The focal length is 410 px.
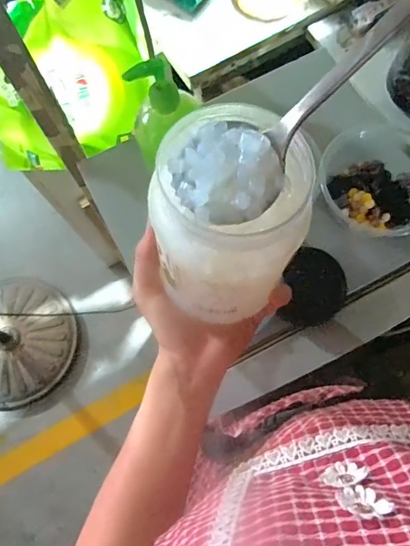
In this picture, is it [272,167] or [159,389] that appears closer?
[272,167]

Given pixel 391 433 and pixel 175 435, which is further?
pixel 175 435

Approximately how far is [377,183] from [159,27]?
0.48m

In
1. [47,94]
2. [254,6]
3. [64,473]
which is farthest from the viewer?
[64,473]

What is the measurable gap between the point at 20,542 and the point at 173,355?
1324 mm

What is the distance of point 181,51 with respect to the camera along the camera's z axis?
71.3 centimetres

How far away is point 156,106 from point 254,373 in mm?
303

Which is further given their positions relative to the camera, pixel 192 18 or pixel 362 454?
pixel 192 18

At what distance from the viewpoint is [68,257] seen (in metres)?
1.52

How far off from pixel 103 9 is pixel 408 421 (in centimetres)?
58.5

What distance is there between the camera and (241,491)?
25.5cm

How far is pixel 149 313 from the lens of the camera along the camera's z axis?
1.083ft

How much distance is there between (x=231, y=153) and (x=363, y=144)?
36.9cm

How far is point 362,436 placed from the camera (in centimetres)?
27.2

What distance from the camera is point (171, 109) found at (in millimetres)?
426

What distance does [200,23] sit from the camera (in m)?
0.70

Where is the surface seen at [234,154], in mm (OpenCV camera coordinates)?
(16, -63, 222)

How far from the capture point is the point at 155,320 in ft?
1.08

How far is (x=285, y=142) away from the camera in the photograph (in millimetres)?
224

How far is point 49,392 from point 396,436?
1220mm

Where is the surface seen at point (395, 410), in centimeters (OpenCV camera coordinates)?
(14.8, 10.7, 30.7)

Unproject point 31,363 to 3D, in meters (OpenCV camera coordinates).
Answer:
(-0.536, 0.284, 1.264)

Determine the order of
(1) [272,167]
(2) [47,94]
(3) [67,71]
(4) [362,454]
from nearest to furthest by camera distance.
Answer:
(1) [272,167] → (4) [362,454] → (2) [47,94] → (3) [67,71]
